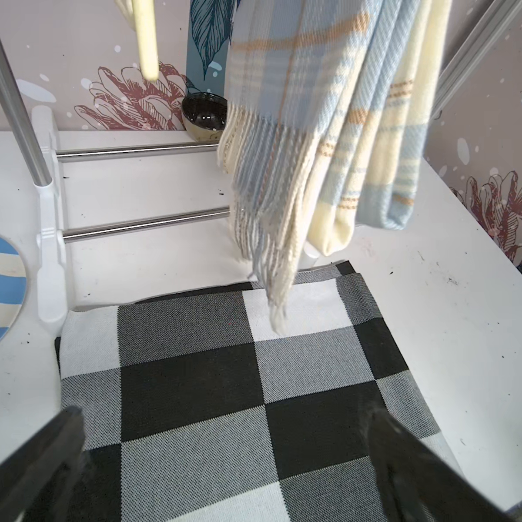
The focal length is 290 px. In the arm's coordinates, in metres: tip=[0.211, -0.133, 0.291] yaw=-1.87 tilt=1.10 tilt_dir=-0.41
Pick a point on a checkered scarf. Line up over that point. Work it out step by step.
Checkered scarf: pixel (330, 78)
Where the gripper would land: (176, 461)
Gap right in the image ≈ 0.061 m
Gap up in the image ≈ 0.182 m
Image right, in the arm's axes = (cos(yaw), sin(yaw)) = (cos(-1.87), sin(-1.87)) = (-0.295, -0.956)
Image up, in the arm's axes = (-sin(yaw), cos(yaw)) = (0.956, -0.295)
Move = gap right × image right + gap up × image up = 0.061 × (-0.295, -0.956) + 0.182 × (0.956, -0.295) = (0.156, -0.112) m
Target = tip + move = (0.211, -0.133) + (0.156, -0.112) = (0.367, -0.245) m
Length of the move = √(0.156² + (-0.112)²) = 0.192 m
Lined up to begin with (within 0.02 m)? 0.192 ≥ 0.02, so no
